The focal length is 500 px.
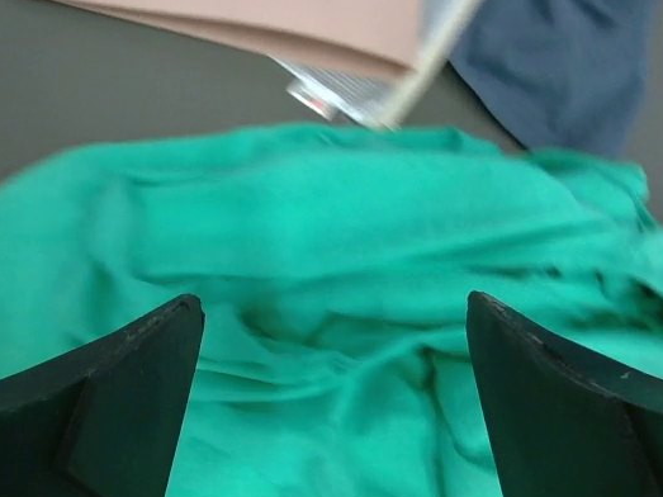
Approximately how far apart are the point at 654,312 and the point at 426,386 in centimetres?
13.5

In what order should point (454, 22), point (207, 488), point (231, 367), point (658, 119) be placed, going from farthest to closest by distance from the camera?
point (658, 119)
point (454, 22)
point (207, 488)
point (231, 367)

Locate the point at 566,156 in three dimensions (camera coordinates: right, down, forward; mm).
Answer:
(130, -51, 273)

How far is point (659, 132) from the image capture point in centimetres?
37.1

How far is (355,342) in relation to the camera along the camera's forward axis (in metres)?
0.231

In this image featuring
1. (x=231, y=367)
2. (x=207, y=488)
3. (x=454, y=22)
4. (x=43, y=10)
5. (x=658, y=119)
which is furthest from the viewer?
(x=658, y=119)

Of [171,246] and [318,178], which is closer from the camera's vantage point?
[171,246]

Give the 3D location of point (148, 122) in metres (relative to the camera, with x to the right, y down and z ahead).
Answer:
(-0.102, -0.071, 0.274)

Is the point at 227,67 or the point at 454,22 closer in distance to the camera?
the point at 227,67

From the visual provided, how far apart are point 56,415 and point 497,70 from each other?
1.054ft

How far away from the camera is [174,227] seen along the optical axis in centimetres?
21.4

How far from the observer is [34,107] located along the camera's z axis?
10.26 inches

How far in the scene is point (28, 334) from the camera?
8.33 inches

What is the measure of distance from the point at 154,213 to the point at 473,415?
0.171 meters

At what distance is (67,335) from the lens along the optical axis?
0.686 ft

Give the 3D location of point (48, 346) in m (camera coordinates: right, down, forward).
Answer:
(-0.121, 0.042, 0.211)

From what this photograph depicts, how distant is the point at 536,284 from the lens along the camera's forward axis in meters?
0.242

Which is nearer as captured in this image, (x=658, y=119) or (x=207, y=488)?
(x=207, y=488)

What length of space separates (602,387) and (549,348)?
0.020 metres

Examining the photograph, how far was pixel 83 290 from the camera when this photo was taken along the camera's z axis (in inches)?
7.91

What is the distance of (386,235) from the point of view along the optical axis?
239 mm

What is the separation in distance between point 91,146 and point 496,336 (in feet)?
0.689

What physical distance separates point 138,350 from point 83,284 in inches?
4.57
